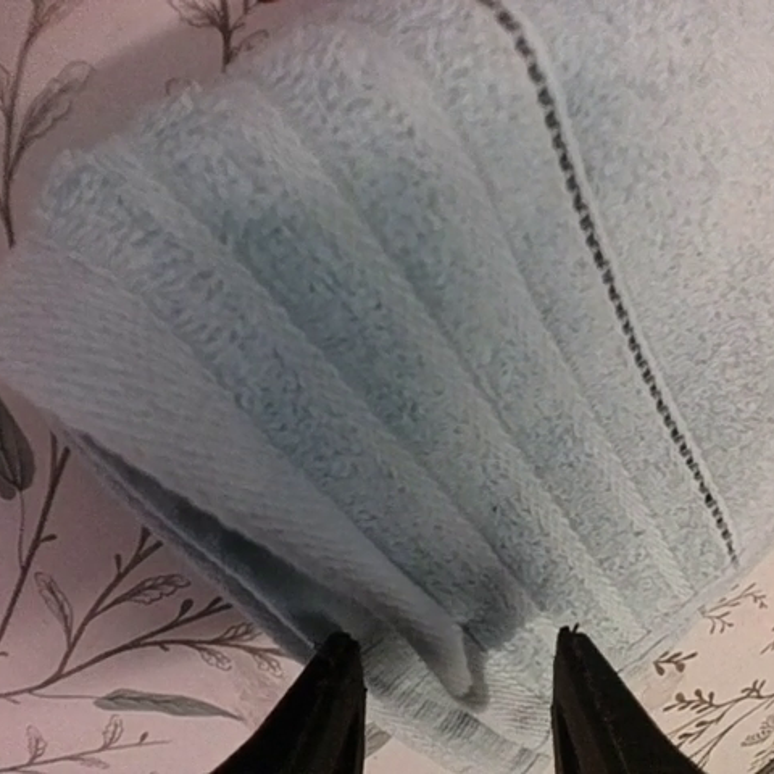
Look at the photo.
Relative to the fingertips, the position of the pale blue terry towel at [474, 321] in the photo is higher.
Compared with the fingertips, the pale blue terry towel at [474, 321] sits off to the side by 2 mm right.
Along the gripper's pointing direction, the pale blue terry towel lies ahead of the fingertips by 17 mm.
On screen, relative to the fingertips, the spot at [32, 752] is lower.
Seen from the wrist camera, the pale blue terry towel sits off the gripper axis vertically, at 59 mm up.
